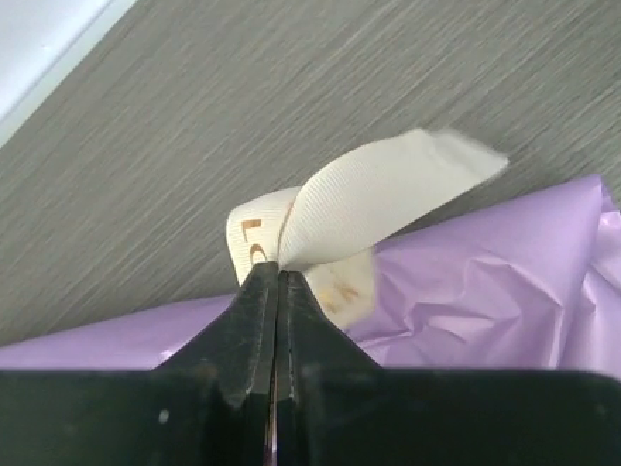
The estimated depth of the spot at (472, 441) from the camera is 3.2 centimeters.
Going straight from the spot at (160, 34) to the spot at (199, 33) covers 3.6 centimeters.
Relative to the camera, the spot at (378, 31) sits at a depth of 32.9 centimeters.
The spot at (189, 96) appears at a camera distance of 38.1 centimeters.
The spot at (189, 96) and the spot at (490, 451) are 37.8 centimeters apart.
